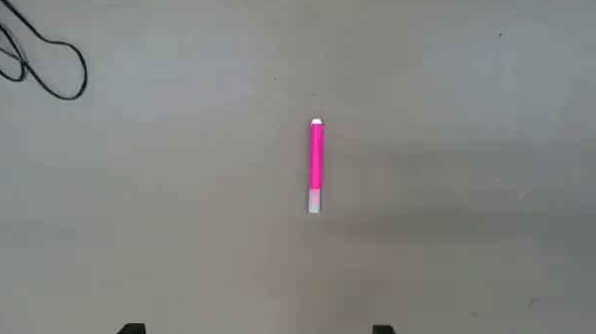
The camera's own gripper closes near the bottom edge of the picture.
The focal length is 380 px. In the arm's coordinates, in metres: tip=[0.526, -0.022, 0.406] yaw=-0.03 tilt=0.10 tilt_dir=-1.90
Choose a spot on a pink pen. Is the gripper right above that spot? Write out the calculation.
Pink pen: at (316, 124)
Spot straight below the gripper: (288, 179)
Error right in the picture ≈ 0.039 m
Error up in the picture ≈ 0.079 m
Picture right, in the arm's axes = (cos(yaw), sin(yaw)) = (cos(-0.03), sin(-0.03)) = (1.000, -0.030)
Picture up, in the arm's axes = (-sin(yaw), cos(yaw)) = (0.030, 1.000)
Move = error right × picture right + error up × picture up = 0.039 × (1.000, -0.030) + 0.079 × (0.030, 1.000) = (0.041, 0.078) m
Goal = tip + move = (0.526, -0.022) + (0.041, 0.078) = (0.567, 0.056) m
Distance to move = √(0.041² + 0.078²) = 0.088 m
Lined up (within 0.02 m)? 0.088 ≥ 0.02, so no
